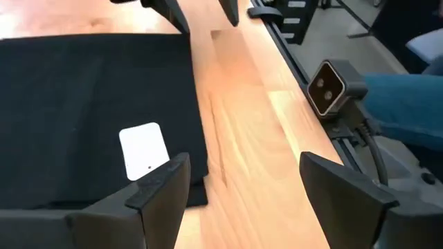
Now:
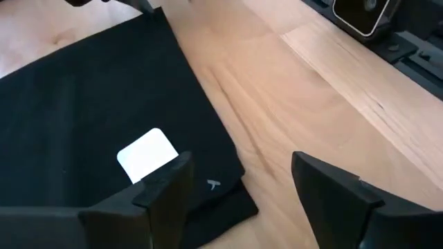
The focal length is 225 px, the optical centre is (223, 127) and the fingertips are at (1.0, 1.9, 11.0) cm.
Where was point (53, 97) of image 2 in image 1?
[80, 70]
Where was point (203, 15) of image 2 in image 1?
[219, 53]
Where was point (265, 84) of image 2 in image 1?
[243, 120]
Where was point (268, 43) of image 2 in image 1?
[257, 93]
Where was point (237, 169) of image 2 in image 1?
[202, 171]
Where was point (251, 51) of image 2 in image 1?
[243, 93]
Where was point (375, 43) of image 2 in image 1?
[326, 122]
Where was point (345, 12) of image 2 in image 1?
[313, 94]
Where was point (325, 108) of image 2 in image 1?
[277, 152]
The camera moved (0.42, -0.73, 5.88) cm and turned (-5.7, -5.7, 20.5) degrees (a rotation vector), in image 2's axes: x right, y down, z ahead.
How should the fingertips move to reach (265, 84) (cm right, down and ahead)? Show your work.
Match in image 1: (243, 120)
Lens distortion: small
With the camera's turn undone = (243, 120) rotated by (5.7, 5.7, -20.5) degrees = (258, 87)
Shift in x = 258 - 265 = -7 px, too small to triangulate
Estimated depth ~ 18.5 cm
Right of the camera = (x - centre x) * depth / focal length = (265 - 223) * 18.5 / 225 = 3.5 cm
Down from the camera = (y - centre y) * depth / focal length = (84 - 127) * 18.5 / 225 = -3.5 cm
From the fingertips = (right, down, depth) - fingertips = (3.5, -3.5, 18.5) - (1.0, 1.9, 11.0) = (2.5, -5.4, 7.5) cm
Would closing now pinch that exact spot? no
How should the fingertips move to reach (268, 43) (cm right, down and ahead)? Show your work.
Match in image 1: (257, 93)
Lens distortion: small
With the camera's turn undone = (257, 93) rotated by (5.7, 5.7, -20.5) degrees = (262, 55)
Shift in y = 55 - 43 = 12 px
Pixels from centre = 55 - 127 = -72 px
Depth = (focal length * move down - pixels from centre * move ahead) / shift = (225 * (-0.73) - (-72) * 5.88) / 12 = (-164.25 - (-423.36)) / 12 = 259.11 / 12 = 21.6 cm
Right of the camera = (x - centre x) * depth / focal length = (268 - 223) * 21.6 / 225 = 4.3 cm
Down from the camera = (y - centre y) * depth / focal length = (43 - 127) * 21.6 / 225 = -8.1 cm
From the fingertips = (right, down, depth) - fingertips = (4.3, -8.1, 21.6) - (1.0, 1.9, 11.0) = (3.3, -10.0, 10.6) cm
Would closing now pinch that exact spot? no
